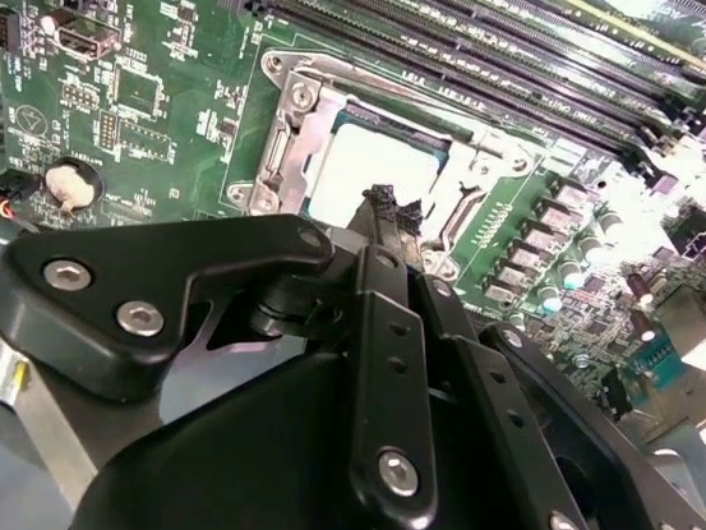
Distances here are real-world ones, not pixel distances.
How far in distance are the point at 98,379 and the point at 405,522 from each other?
0.044 m

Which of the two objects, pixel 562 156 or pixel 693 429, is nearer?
pixel 562 156

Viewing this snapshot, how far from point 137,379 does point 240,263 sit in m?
0.031

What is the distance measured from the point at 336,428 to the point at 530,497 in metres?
0.027

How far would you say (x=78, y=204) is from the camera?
0.689 ft

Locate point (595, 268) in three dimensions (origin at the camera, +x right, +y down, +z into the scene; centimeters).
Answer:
(10.1, 0.2, 21.1)

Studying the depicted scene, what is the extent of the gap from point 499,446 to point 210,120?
15.6 cm

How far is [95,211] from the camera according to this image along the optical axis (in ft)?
0.715

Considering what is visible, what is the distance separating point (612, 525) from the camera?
0.279 ft

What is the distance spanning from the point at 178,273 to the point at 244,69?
11.4cm

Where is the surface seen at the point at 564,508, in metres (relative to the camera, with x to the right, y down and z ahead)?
(0.029, 0.033, 0.069)

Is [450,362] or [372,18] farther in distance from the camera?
[372,18]

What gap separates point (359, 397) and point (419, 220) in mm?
92

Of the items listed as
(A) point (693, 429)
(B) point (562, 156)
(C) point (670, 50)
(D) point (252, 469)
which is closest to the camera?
(D) point (252, 469)

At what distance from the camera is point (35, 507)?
0.158 metres

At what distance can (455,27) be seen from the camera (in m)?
0.157

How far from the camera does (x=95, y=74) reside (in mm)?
180

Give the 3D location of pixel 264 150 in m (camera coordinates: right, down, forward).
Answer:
(-0.033, -0.043, 0.187)

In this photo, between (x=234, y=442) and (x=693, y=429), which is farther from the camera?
(x=693, y=429)

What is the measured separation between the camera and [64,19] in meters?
0.161

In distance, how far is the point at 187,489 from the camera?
2.22 inches

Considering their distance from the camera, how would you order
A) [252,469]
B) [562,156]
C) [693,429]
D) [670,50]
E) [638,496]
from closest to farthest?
[252,469]
[638,496]
[670,50]
[562,156]
[693,429]

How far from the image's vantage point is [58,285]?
6.9 centimetres
